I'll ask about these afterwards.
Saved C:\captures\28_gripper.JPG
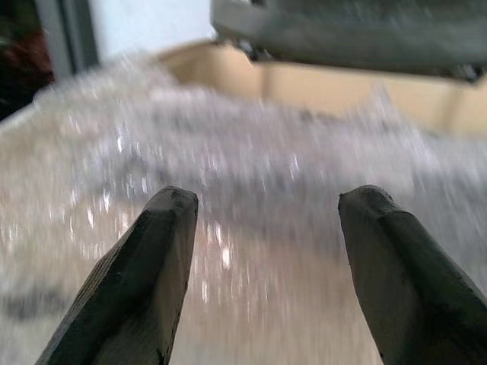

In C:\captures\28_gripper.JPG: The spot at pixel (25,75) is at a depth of 35.4 inches.
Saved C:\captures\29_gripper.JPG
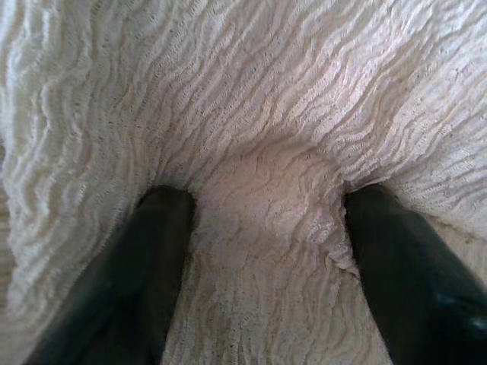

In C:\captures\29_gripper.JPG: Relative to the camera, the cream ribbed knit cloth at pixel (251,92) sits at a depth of 3.1 inches.
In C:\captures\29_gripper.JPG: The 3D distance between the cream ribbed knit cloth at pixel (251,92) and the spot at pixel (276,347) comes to 2.8 inches.
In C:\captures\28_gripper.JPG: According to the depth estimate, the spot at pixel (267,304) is 5.7 inches from the camera.
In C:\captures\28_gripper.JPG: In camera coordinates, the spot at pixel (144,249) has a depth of 2.5 inches.
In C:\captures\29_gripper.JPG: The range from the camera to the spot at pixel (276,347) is 3.5 inches.
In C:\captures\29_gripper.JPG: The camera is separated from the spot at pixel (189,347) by 3.3 inches.
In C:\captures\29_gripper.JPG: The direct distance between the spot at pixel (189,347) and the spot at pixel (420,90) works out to 3.7 inches.
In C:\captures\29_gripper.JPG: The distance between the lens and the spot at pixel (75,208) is 2.7 inches.
